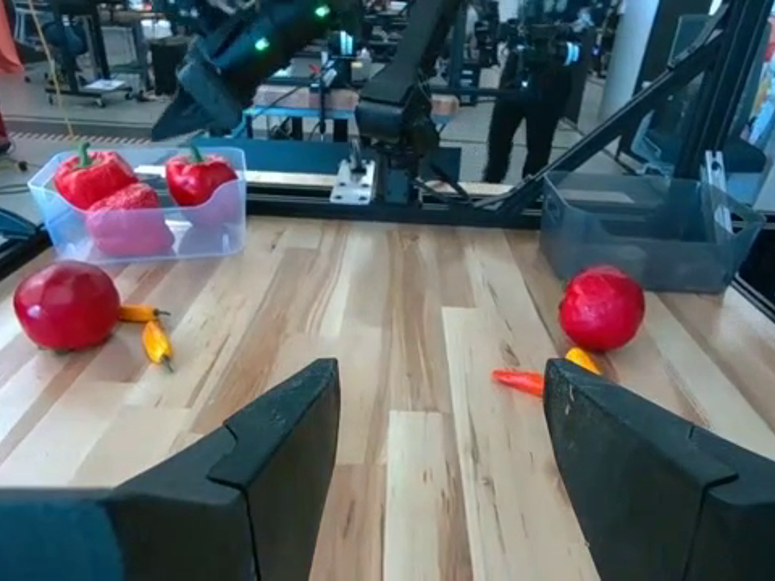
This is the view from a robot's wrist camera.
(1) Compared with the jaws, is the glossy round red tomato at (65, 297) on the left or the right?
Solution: Left.
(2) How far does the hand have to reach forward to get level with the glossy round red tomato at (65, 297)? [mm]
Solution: 249 millimetres.
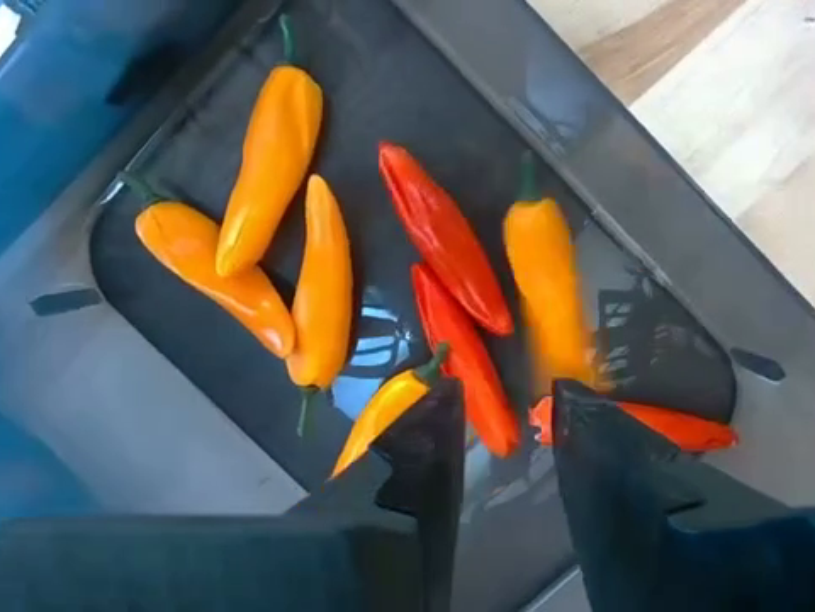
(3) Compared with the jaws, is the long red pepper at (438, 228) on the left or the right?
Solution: Left.
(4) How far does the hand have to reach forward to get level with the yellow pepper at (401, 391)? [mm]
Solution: 38 millimetres.
